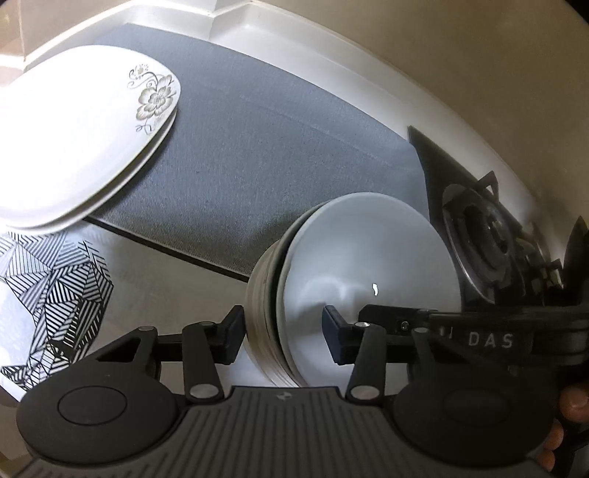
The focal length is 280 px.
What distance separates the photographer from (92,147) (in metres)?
0.176

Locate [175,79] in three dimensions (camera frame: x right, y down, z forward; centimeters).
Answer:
(-10.1, -15.2, 19.9)

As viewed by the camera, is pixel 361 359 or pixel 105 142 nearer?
pixel 361 359

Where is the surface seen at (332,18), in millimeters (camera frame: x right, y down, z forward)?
(80, -406, 354)

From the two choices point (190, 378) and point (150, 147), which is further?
point (150, 147)

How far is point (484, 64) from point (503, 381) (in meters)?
0.551

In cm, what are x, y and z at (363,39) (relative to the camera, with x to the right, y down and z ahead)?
(13.6, -37.6, 37.7)

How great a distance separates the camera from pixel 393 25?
1.094ft

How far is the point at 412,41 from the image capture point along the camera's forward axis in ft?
1.139

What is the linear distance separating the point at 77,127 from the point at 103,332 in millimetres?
180

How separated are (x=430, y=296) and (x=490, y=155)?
514 mm

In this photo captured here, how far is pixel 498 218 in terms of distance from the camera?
0.342m

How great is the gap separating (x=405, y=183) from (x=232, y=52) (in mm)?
295

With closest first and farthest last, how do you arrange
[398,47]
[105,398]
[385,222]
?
[105,398], [385,222], [398,47]

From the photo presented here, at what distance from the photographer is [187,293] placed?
0.603 ft

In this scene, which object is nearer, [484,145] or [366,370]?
[366,370]

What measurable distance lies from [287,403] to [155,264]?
6.29 inches

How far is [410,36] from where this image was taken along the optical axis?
340 millimetres

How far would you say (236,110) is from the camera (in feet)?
0.884

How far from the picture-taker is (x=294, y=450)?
42 millimetres

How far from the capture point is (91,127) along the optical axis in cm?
18.1

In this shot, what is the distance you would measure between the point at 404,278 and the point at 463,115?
47.5cm

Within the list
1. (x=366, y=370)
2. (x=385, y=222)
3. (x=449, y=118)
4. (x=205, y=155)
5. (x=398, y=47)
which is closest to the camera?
(x=366, y=370)
